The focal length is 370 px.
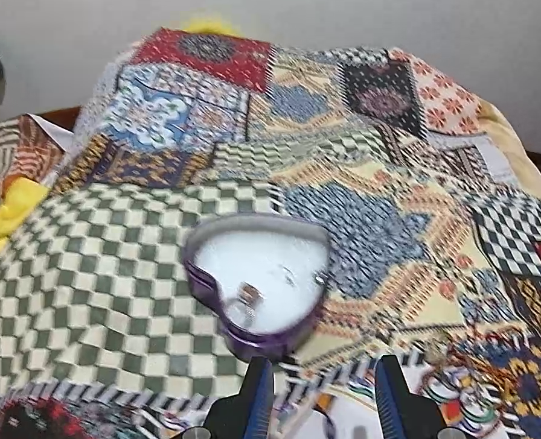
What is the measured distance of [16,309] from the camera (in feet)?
0.737

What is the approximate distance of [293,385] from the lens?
19.7 cm

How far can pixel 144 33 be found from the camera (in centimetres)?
123.5

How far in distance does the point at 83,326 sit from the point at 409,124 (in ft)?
1.910

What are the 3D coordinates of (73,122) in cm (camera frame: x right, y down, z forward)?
(-48.5, -25.1, 79.9)

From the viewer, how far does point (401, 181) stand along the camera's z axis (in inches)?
13.75

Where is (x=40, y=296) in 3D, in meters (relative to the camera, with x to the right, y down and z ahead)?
(-0.168, 0.048, 0.226)

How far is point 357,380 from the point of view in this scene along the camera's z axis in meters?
0.177

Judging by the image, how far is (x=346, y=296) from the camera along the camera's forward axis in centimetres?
24.9

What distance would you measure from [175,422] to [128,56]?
1.952 ft

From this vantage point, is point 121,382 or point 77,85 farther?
point 77,85

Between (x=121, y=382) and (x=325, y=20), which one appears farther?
(x=325, y=20)

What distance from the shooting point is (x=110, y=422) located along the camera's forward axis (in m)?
0.163

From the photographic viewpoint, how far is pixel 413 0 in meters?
1.200

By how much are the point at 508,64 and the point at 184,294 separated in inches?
70.04

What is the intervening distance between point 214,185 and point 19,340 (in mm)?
202

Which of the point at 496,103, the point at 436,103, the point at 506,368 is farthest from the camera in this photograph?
the point at 496,103

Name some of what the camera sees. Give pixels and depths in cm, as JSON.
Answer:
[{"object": "purple heart-shaped tin", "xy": [259, 281], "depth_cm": 23.4}, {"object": "patchwork bedspread", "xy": [445, 222], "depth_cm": 27.3}, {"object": "patchwork quilt", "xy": [385, 222], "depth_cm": 31.1}]
